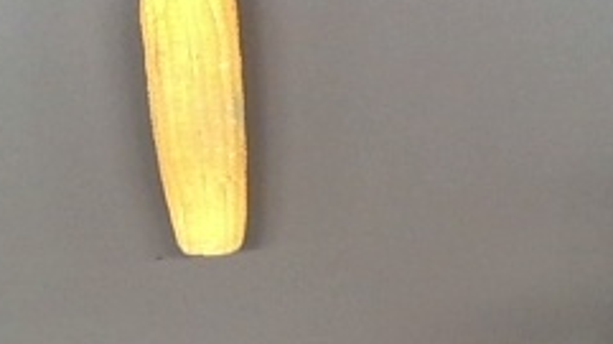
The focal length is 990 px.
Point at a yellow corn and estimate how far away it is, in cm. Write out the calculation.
Position in the image: (189, 1)
Endpoints: (150, 113), (242, 106)
Span in pixels = √((242 - 150)² + (113 - 106)²) = 92 px
Real span ≈ 4.8 cm
Distance = focal length · real span / span in pixels = 990 · 4.8 / 92 = 51.7 cm
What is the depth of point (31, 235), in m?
0.565
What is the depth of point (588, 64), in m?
0.549
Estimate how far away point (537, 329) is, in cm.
57.8
